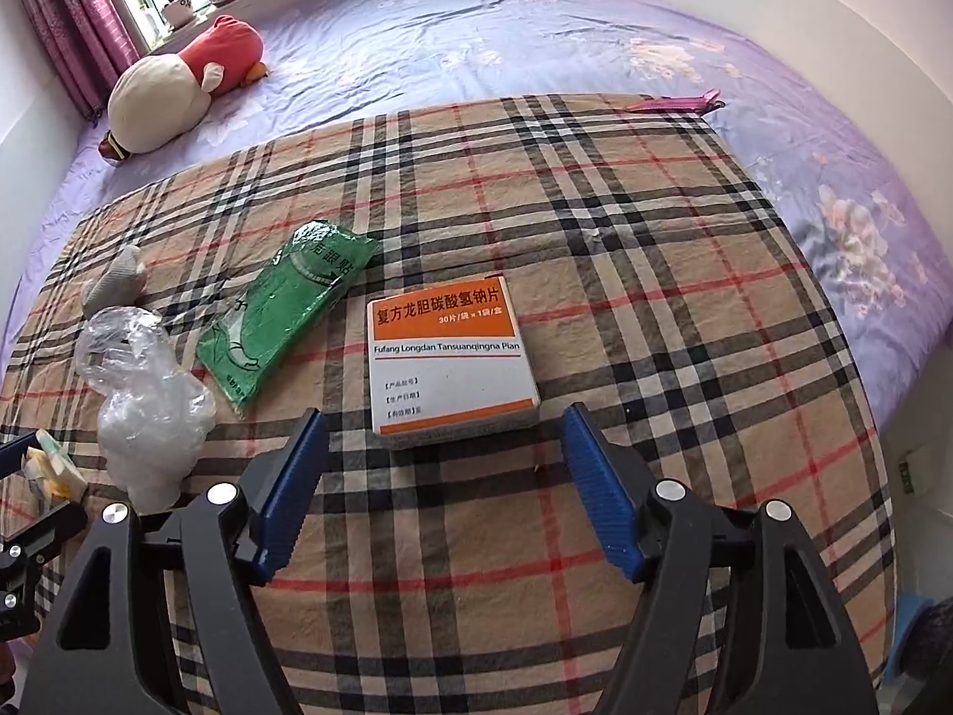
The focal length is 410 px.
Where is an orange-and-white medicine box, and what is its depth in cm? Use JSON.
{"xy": [450, 372], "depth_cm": 12.1}
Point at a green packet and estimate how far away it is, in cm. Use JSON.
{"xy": [312, 271], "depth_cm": 16.3}
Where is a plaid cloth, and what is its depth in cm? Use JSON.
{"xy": [447, 588], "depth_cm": 9.9}
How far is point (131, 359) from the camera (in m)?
0.109
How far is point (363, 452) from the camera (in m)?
0.127
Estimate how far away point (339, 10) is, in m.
1.092
